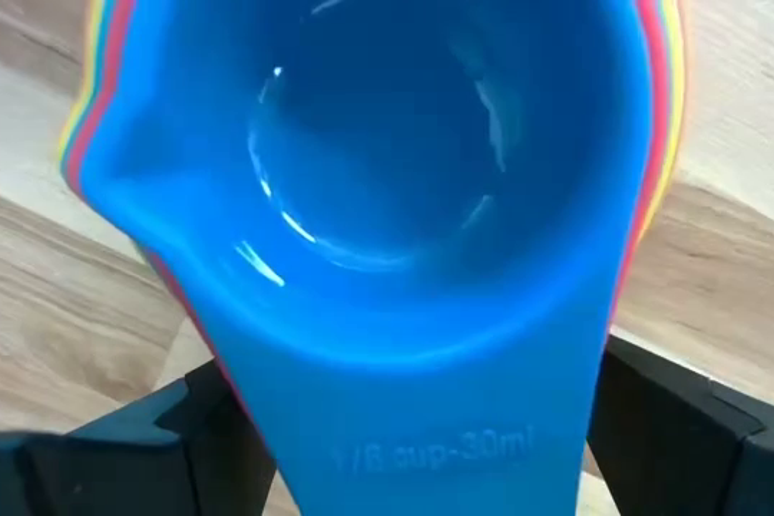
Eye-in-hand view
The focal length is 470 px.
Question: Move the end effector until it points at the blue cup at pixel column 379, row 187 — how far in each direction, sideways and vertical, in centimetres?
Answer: 1cm left, then 3cm up

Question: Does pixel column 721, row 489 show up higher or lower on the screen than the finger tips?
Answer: lower

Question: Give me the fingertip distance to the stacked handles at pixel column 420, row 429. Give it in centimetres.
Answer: 5cm

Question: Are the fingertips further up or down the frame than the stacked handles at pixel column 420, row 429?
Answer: up

